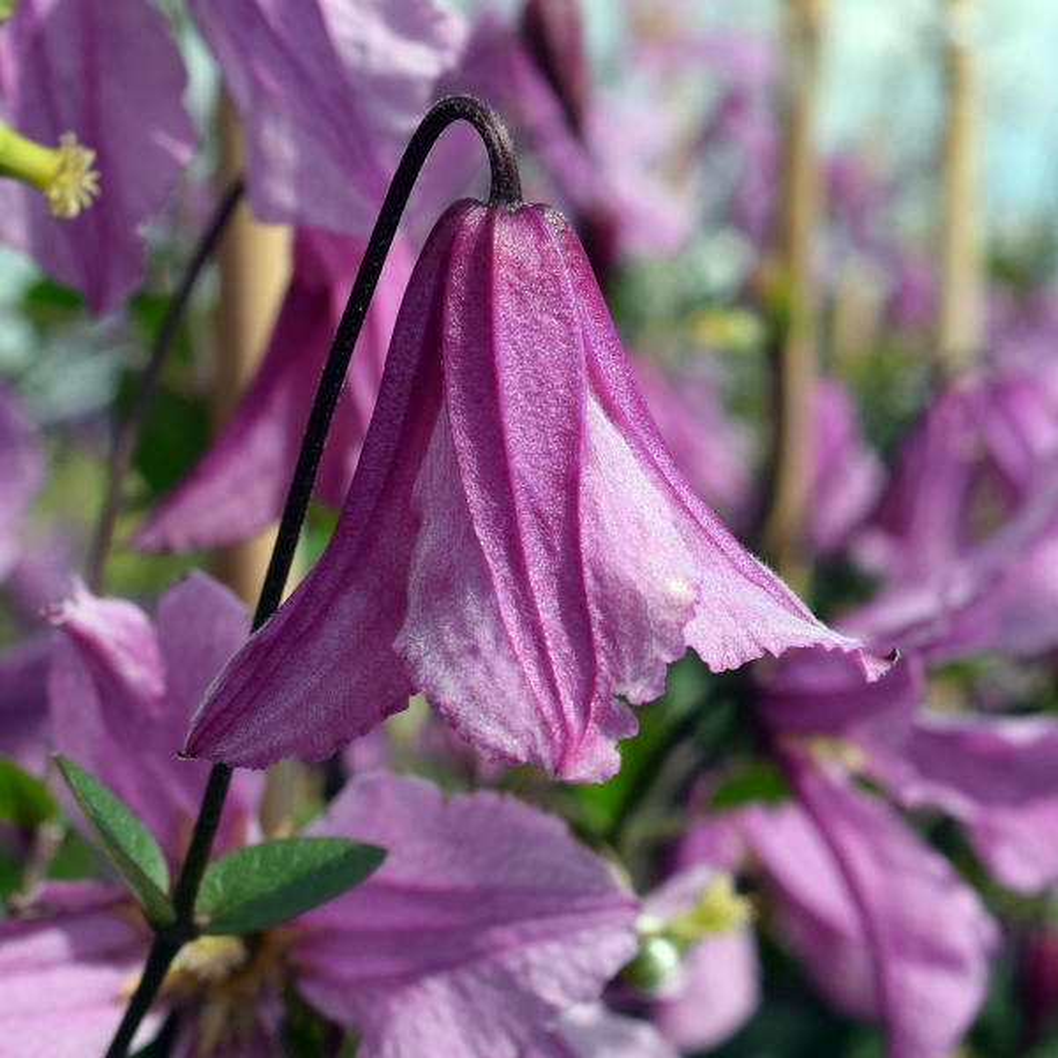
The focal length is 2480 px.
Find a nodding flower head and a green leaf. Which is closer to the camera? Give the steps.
Nodding flower head: pixel (505, 535), depth ≈ 20.7 cm
Green leaf: pixel (281, 880), depth ≈ 23.1 cm
Compare the depths: 20.7 < 23.1
Answer: nodding flower head
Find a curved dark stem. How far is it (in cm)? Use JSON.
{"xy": [305, 476], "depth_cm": 21.4}
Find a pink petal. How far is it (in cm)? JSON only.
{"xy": [346, 577], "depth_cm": 21.1}
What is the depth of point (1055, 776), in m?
0.34
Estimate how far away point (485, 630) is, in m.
0.20
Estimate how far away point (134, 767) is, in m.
0.26
